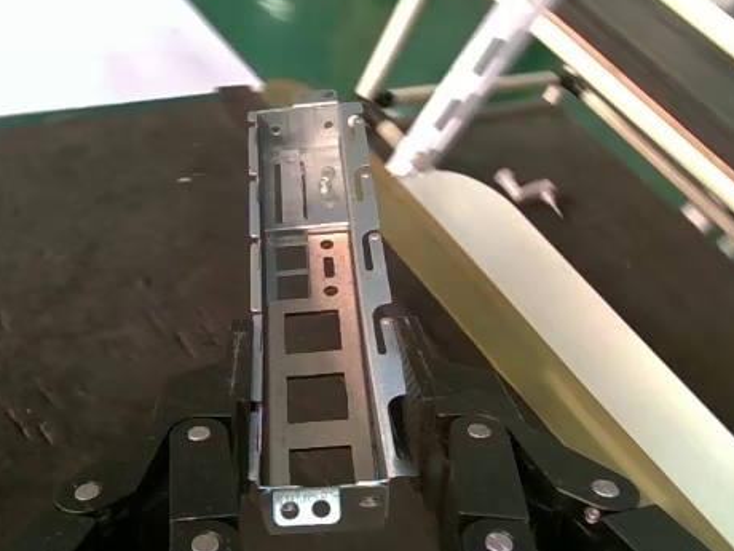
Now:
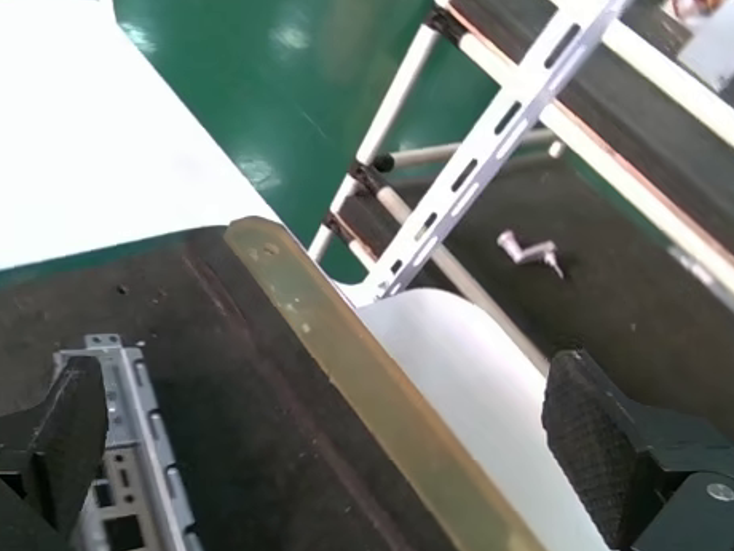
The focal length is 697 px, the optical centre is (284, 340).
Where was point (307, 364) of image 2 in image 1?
hidden
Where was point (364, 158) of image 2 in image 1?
[365, 93]
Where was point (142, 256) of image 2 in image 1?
[180, 106]
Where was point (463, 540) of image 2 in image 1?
[501, 370]
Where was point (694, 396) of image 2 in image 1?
[687, 331]
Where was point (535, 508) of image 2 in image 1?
hidden
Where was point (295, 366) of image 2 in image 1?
hidden
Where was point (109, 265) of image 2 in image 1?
[148, 111]
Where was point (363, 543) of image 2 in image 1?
hidden
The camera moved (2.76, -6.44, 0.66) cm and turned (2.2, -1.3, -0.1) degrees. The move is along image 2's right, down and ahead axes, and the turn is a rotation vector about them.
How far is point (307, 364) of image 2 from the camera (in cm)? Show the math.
Same point in image 1: hidden, so can't triangulate
Depth by eye ~ 34.4 cm
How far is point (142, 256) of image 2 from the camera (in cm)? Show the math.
Same point in image 1: (180, 106)
Lens distortion: small
With the camera's turn undone = (180, 106) rotated by (-2.2, 1.3, 0.1) degrees = (198, 136)
Disparity in y = 136 - 256 = -120 px
Pixels from centre = 136 - 340 = -204 px
Depth = (focal length * move down - pixels from centre * move ahead) / disparity = (697 * (-6.44) - (-204) * 0.66) / (-120) = (-4488.68 - (-134.64)) / (-120) = -4354.04 / (-120) = 36.3 cm
